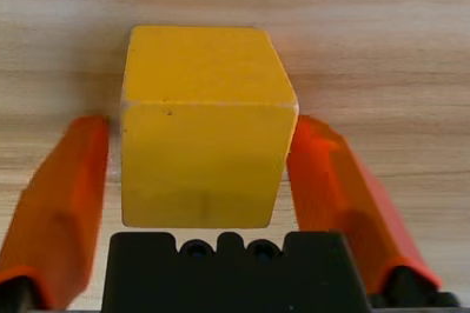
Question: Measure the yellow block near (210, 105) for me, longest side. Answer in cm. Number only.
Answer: 5.4

